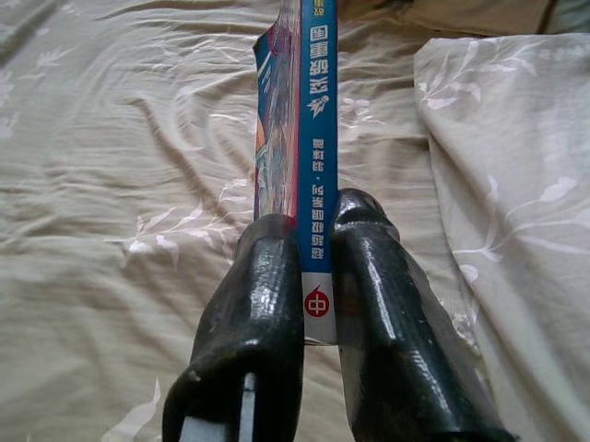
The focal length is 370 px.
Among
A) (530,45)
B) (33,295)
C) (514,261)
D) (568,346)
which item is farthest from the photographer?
(530,45)

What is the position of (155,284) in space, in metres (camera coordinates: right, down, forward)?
(-0.132, 0.066, 0.364)

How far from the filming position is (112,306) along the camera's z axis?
35.5cm

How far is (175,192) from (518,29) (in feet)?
1.972

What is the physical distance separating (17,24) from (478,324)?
85.3 cm

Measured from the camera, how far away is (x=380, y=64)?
1.903 ft

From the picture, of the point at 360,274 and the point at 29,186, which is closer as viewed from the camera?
the point at 360,274

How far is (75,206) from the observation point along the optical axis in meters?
0.428

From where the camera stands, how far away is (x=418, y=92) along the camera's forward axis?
474mm

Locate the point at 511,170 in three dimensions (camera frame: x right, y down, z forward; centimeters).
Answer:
(20.8, -4.4, 34.2)

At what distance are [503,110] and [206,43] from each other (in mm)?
471

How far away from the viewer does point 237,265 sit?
2.79 inches

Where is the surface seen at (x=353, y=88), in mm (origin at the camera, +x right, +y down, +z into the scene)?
(96, -194, 553)

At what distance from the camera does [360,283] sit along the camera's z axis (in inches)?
2.61

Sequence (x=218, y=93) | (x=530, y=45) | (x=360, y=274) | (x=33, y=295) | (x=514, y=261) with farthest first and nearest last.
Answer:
(x=218, y=93) > (x=530, y=45) > (x=33, y=295) > (x=514, y=261) > (x=360, y=274)

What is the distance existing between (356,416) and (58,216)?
447 mm

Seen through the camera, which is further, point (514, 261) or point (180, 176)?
point (180, 176)

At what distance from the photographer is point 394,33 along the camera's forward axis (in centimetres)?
62.4

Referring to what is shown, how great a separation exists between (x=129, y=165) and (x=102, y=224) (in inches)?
3.65

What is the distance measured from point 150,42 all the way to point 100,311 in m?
0.477

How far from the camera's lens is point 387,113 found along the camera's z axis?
0.515 m

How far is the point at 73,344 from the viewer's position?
336 mm

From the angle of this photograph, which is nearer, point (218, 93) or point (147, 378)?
point (147, 378)
